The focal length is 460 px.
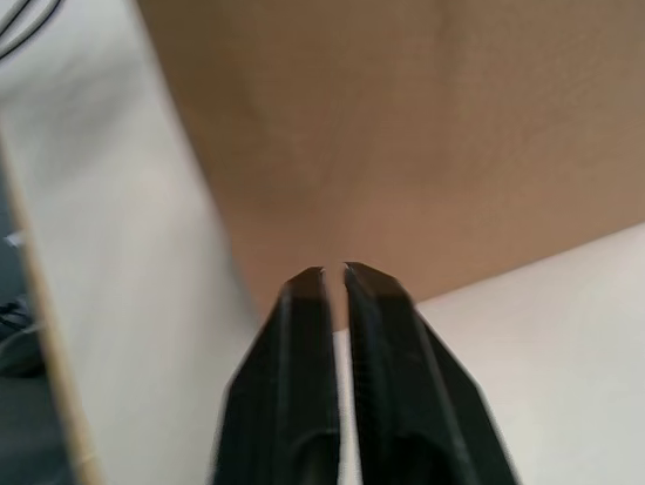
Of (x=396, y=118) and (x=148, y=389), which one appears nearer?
(x=396, y=118)

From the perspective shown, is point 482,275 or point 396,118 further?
point 482,275

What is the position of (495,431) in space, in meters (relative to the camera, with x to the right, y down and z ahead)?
(0.023, 0.025, 0.064)

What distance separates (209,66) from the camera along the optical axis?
0.091 meters

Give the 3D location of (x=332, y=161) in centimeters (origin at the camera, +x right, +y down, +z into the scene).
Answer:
(0.2, -2.0, 11.7)

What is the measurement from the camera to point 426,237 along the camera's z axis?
152 mm

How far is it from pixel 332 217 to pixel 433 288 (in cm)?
7.1

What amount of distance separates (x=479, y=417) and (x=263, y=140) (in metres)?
0.073

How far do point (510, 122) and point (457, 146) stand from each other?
0.61 inches

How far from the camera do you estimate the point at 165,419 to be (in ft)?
0.584

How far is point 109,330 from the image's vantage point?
0.204 m

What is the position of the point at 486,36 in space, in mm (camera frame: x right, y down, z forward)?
(37, -47, 106)

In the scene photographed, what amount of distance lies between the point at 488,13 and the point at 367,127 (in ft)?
0.117

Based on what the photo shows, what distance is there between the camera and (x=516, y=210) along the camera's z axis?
15.9 centimetres

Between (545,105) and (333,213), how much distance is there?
64mm

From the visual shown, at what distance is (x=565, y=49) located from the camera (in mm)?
115

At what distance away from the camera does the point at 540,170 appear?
5.73 inches

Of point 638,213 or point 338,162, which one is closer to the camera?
point 338,162

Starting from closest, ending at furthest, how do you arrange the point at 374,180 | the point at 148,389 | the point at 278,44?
the point at 278,44
the point at 374,180
the point at 148,389

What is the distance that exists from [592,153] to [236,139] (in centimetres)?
11.3

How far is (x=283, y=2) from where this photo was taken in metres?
0.086

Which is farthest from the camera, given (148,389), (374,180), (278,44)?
(148,389)

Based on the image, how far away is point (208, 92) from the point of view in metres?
0.096
